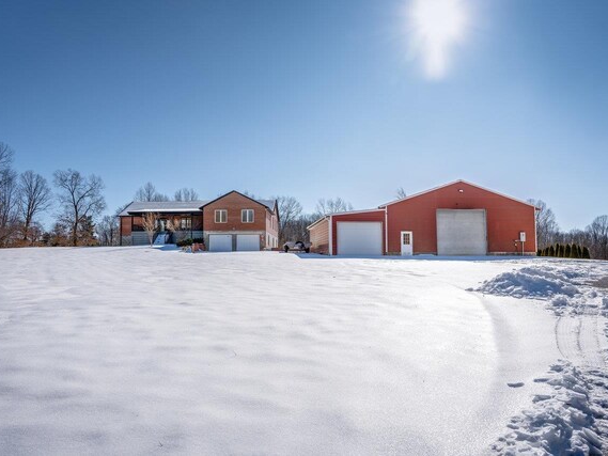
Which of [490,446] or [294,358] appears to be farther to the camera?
[294,358]

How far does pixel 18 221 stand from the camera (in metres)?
36.6

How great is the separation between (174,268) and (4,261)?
7248 millimetres

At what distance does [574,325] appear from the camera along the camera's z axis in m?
4.35

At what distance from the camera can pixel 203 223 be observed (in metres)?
32.9

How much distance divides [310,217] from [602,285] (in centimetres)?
6024

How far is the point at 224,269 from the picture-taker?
33.6 ft

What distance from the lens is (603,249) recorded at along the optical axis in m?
50.7

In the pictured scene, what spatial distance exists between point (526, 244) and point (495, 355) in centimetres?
2363

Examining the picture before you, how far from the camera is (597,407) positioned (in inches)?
94.5

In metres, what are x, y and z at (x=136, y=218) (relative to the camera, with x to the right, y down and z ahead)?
(-18.24, -1.04, 36.75)

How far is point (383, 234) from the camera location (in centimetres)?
2265

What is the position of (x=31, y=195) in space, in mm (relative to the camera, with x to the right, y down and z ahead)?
(-33450, -3925, 41134)

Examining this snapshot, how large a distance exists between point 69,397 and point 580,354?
14.1ft

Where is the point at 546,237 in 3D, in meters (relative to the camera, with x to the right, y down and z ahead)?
(43.05, 1.72, 62.33)

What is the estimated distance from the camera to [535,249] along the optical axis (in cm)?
2327

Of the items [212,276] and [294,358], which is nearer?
[294,358]

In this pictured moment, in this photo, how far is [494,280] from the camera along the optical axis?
7.05m

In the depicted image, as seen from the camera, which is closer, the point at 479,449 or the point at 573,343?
the point at 479,449

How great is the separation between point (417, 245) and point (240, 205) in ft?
54.2

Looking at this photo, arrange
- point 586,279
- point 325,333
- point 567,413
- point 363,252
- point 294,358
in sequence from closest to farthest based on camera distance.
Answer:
point 567,413 < point 294,358 < point 325,333 < point 586,279 < point 363,252

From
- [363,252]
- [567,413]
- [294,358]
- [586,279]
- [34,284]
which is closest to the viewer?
[567,413]

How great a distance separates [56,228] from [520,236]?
48476 mm
